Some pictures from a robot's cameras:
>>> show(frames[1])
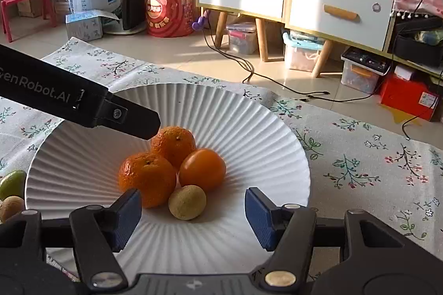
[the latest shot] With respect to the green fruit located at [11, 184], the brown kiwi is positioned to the right in the frame.
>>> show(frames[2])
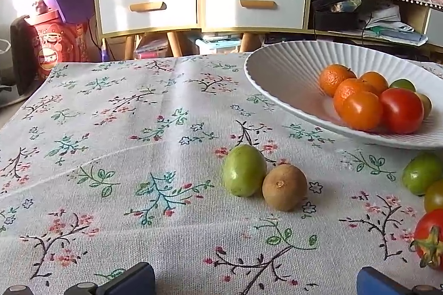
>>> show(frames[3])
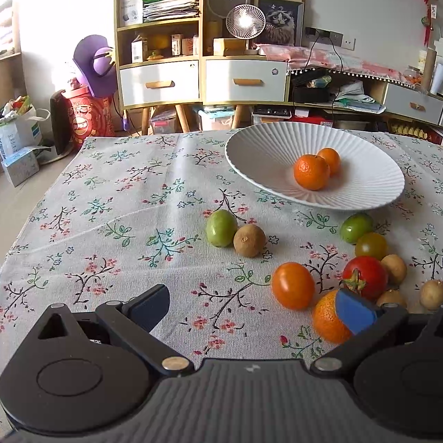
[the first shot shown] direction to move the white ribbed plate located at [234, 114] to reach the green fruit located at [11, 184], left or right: left
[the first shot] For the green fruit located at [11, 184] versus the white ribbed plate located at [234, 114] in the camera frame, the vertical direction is down.
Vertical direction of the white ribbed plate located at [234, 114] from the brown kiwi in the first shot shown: up
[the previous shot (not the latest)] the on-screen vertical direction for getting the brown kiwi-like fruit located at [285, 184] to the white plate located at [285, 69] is up
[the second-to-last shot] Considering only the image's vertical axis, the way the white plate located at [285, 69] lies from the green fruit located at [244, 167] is up.
